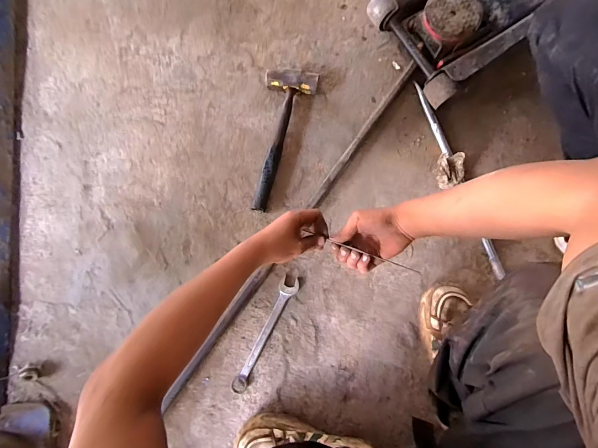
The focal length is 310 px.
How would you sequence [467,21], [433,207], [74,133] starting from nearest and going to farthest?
[433,207] < [467,21] < [74,133]

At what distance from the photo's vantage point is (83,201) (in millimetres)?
692

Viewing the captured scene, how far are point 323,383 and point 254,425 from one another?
0.487 ft

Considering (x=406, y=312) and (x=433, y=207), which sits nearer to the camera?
(x=433, y=207)

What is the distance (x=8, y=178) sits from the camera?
693 millimetres

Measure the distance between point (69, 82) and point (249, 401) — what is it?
2.708 feet

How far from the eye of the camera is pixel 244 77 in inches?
27.91

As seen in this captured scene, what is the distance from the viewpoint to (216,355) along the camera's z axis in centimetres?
63.6

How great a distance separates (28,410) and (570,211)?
3.091ft

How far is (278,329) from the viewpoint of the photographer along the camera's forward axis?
63.1 cm

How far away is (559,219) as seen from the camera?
0.25 m

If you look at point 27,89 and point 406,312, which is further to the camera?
point 27,89

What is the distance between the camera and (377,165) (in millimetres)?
661

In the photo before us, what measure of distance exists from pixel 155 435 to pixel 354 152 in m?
0.57

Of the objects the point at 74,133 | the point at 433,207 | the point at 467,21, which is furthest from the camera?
the point at 74,133

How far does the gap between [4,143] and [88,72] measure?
247mm

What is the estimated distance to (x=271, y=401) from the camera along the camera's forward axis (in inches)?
24.50

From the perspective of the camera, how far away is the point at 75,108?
2.389 ft

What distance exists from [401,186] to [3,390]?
92.1cm

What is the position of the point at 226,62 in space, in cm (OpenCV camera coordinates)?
(-16.7, -37.2, 71.6)

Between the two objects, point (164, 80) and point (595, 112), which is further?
point (164, 80)

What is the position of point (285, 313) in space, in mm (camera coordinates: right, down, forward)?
(-27, 182, 635)

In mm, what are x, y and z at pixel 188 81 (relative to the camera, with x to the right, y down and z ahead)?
(-253, -326, 716)
